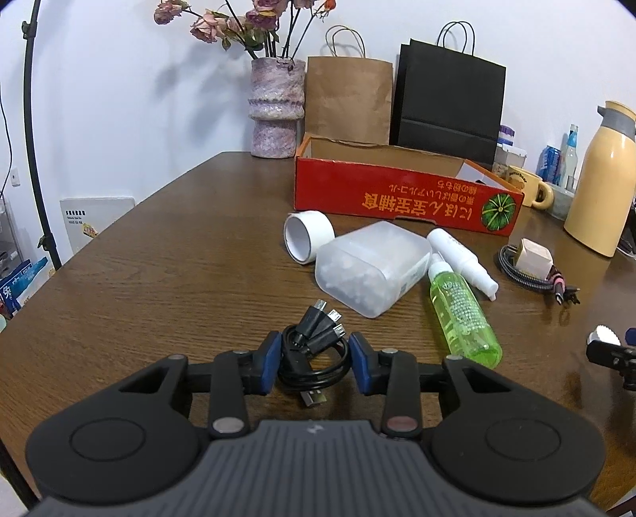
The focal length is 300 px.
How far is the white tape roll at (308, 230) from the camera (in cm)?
25.3
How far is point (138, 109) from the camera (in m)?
0.681
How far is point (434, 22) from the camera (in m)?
0.525
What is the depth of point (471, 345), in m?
0.155
